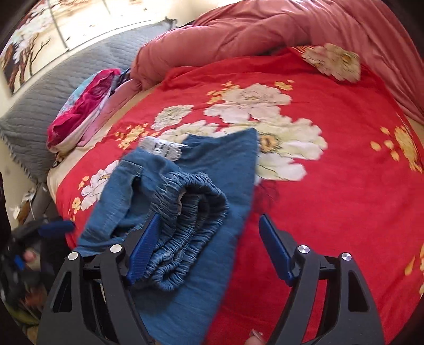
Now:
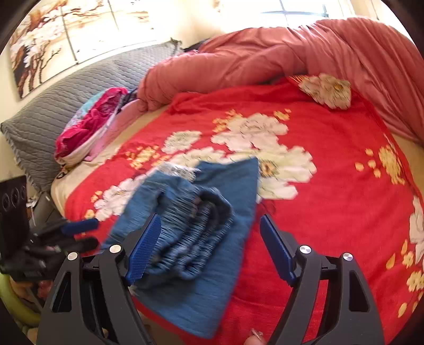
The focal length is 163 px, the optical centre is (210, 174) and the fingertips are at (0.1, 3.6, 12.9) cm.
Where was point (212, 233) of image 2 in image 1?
[200, 231]
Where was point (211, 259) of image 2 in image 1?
[196, 264]
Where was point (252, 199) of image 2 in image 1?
[249, 182]
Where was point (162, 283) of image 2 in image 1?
[142, 291]
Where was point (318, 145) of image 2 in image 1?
[327, 118]
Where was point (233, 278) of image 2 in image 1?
[220, 286]
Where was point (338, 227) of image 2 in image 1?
[355, 219]
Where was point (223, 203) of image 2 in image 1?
[214, 194]
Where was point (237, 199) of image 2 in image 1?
[230, 182]
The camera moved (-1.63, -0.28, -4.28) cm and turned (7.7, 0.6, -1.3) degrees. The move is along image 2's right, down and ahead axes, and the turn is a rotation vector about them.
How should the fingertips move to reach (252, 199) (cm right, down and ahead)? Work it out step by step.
Same point in image 1: (249, 182)
Lens distortion: small
With the camera's turn undone = (249, 182) rotated by (-7.7, -0.6, 1.3) degrees = (247, 205)
Disparity in y = 205 - 199 = 6 px, too small to triangulate
Depth by eye ≈ 19.2 cm
Right of the camera = (x - centre x) × depth / focal length = (252 - 210) × 19.2 / 163 = 4.9 cm
Down from the camera = (y - centre y) × depth / focal length = (199 - 174) × 19.2 / 163 = 2.9 cm
From the fingertips = (right, down, depth) - fingertips = (4.9, 2.9, 19.2) - (0.1, 3.6, 12.9) = (4.8, -0.7, 6.3) cm
Between the fingers? no
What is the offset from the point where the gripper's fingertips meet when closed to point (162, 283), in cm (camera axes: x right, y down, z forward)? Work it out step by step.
Same point in image 1: (142, 291)
Lens distortion: too large to triangulate
Depth by eye ≈ 13.7 cm
Right of the camera ≈ -5.0 cm
Down from the camera ≈ 11.4 cm
From the fingertips = (right, down, depth) - fingertips = (-5.0, 11.4, 13.7) - (0.1, 3.6, 12.9) = (-5.1, 7.8, 0.8) cm
Between the fingers? no
